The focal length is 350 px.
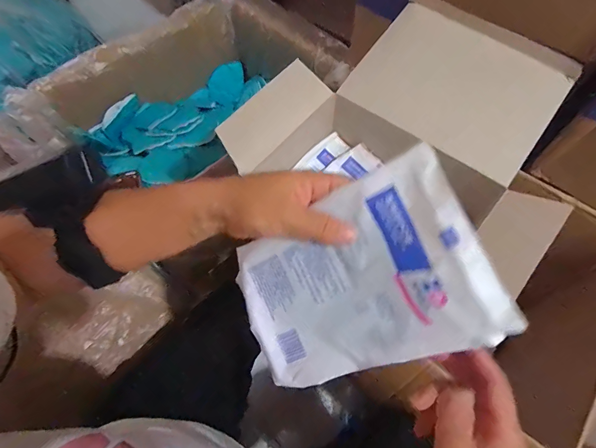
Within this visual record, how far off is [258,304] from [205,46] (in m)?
0.887

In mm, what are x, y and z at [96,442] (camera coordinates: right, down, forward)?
(-148, 160, 254)

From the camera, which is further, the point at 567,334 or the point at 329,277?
the point at 567,334

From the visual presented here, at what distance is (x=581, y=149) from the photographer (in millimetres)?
579

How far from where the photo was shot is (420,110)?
1.668 feet

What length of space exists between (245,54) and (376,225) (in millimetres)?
940

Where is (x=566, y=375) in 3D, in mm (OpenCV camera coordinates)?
(424, 240, 547)

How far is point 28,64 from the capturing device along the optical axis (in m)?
1.218

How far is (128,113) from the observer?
882 millimetres

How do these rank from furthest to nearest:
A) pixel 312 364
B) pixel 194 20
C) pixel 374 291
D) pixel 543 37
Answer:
1. pixel 194 20
2. pixel 543 37
3. pixel 312 364
4. pixel 374 291

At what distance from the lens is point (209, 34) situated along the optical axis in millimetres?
935

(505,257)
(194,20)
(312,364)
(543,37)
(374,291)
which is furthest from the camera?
(194,20)

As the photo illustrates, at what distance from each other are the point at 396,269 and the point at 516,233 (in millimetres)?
224

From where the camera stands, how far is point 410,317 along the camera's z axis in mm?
239

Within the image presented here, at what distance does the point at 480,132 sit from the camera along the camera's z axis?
48.2 cm

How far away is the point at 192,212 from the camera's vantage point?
275 mm

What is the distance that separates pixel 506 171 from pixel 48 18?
4.933ft

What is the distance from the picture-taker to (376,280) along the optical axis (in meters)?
0.251

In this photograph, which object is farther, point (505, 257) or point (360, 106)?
point (360, 106)

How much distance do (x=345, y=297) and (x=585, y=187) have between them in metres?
0.592

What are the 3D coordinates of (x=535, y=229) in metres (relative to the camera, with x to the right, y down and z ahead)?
(0.260, 0.006, 0.378)

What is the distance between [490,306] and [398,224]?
74 millimetres

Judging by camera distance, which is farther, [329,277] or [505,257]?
[505,257]
